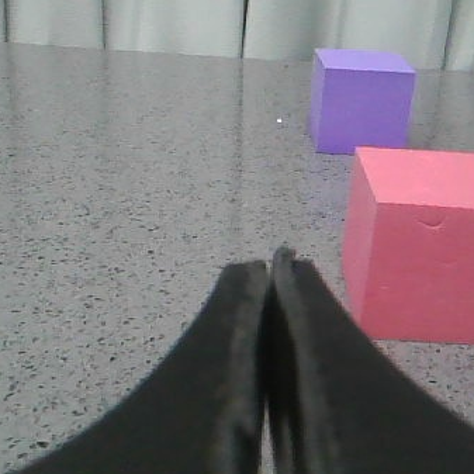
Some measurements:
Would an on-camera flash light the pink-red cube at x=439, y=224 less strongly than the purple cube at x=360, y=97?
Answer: no
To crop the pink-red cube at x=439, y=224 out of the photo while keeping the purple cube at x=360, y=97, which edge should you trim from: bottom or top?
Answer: bottom
